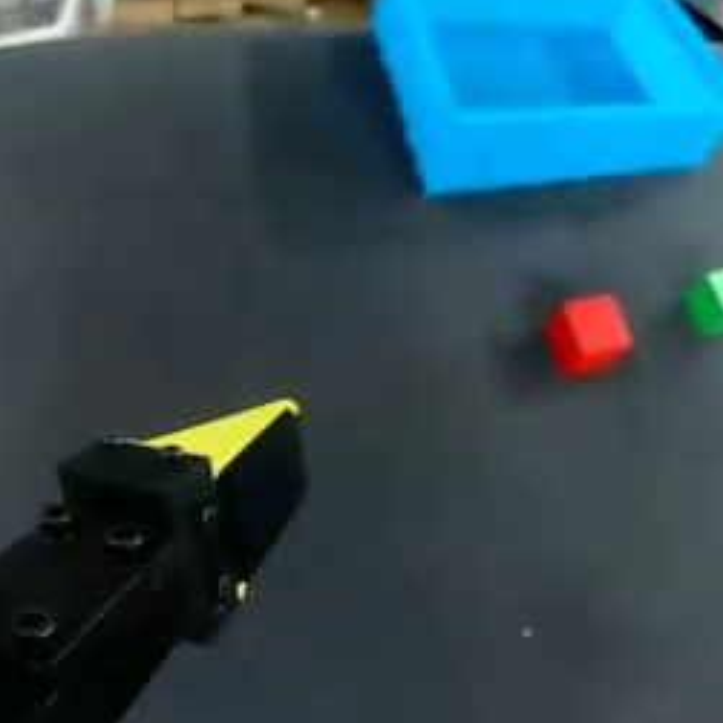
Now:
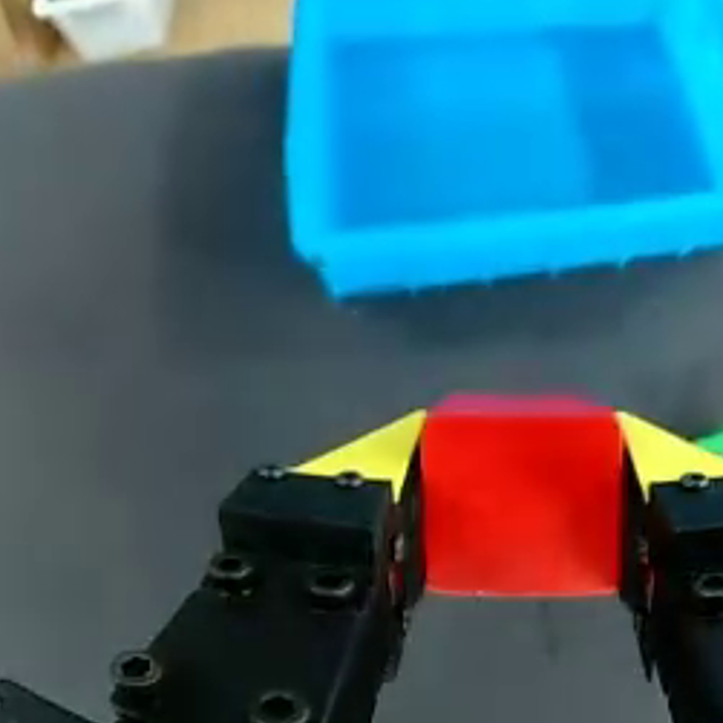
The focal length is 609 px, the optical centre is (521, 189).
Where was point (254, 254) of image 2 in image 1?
[343, 169]
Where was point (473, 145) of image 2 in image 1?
[495, 99]
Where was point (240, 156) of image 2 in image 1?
[313, 101]
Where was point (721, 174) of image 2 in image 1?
[667, 123]
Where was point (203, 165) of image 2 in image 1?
[280, 106]
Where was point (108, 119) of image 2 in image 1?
[177, 70]
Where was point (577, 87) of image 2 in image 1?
[557, 67]
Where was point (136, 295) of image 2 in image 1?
[237, 201]
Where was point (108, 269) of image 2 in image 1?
[203, 182]
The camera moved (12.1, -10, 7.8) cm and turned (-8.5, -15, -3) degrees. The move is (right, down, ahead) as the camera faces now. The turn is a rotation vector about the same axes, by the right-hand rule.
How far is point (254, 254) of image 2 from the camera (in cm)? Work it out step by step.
Same point in image 1: (343, 169)
Lens distortion: too large to triangulate
Depth ≈ 27.8 cm
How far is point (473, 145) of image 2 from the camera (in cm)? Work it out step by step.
Same point in image 1: (495, 99)
Lens distortion: small
Without the rotation = (495, 99) rotated by (8.5, 15, 3) degrees = (666, 3)
Shift in x = 666 − 473 = 193 px
Pixels from centre = 666 − 521 = 145 px
Depth = (focal length × move right − pixels from centre × move ahead) / shift = (609 × 12.1 − 145 × 7.8) / 193 = (7368.9 − 1131) / 193 = 6237.9 / 193 = 32.3 cm
